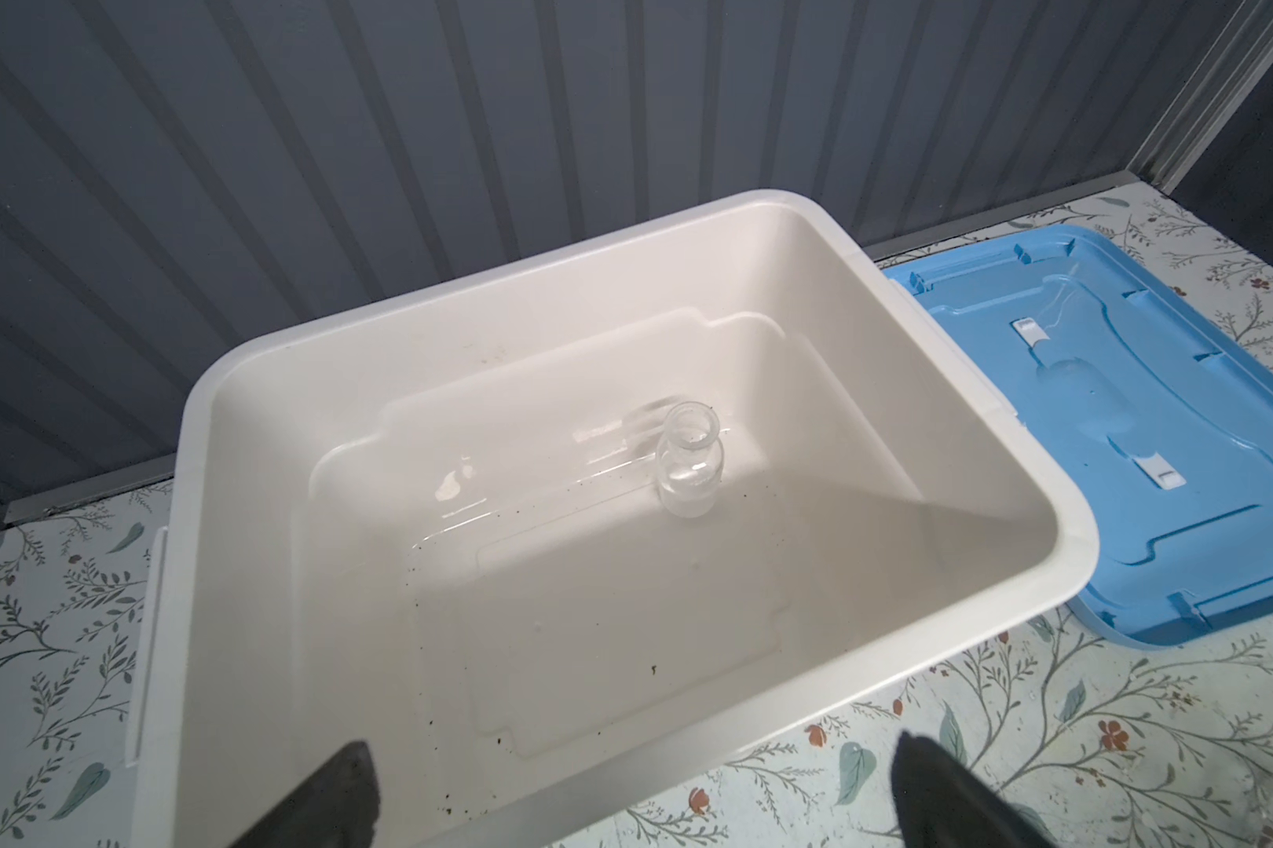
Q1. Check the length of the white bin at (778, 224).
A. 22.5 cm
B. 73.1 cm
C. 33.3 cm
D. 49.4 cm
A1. C.

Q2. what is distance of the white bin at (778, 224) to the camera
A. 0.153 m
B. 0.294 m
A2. B.

